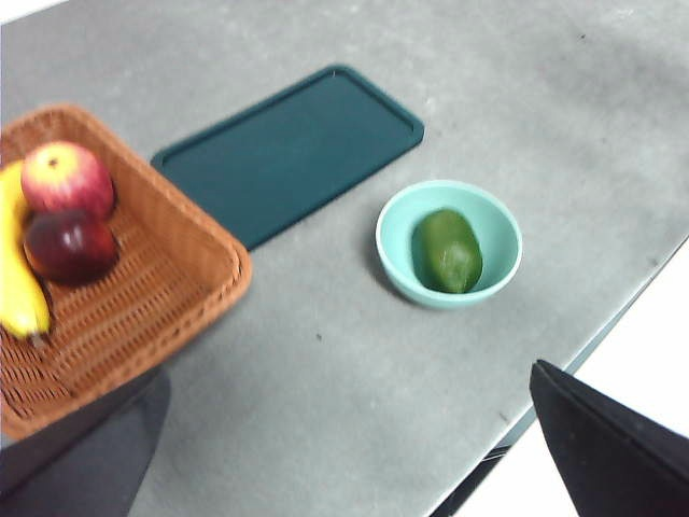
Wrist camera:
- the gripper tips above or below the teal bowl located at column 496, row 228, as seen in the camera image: Below.
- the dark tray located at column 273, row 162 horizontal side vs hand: Left.
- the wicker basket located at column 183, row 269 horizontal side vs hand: Left.
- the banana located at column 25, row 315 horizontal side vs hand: Left.
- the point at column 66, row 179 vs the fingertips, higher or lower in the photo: Higher.
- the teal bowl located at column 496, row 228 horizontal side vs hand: Right.
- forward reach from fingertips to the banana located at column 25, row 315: 22.7 centimetres.
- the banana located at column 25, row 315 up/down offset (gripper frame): Down by 9.8 centimetres.
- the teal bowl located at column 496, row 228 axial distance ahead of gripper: 30.7 centimetres.
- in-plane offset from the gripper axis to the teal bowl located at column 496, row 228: Right by 12.5 centimetres, down by 5.5 centimetres.
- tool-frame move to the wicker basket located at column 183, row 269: Left by 15.0 centimetres, down by 8.9 centimetres, forward by 29.5 centimetres.
